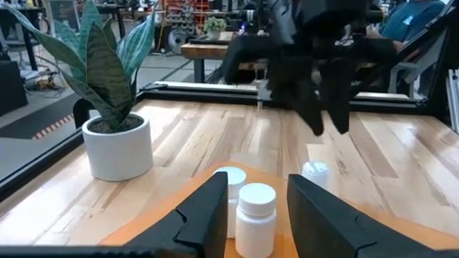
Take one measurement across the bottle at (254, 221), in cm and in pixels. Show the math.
Real span ≈ 3.8 cm
Edges: (236, 221), (275, 222)
Apparent span = √((275 − 236)² + (222 − 221)²) = 39 px
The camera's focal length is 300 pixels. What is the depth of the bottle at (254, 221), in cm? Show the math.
Depth = focal length × real span ÷ apparent span = 300 × 3.8 ÷ 39 = 29.2 cm
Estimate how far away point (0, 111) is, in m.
2.95
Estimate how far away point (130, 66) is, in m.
0.42
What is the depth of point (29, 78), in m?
3.59
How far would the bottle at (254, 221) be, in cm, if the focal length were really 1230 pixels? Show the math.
Depth = focal length × real span ÷ apparent span = 1230 × 3.8 ÷ 39 = 119.8 cm
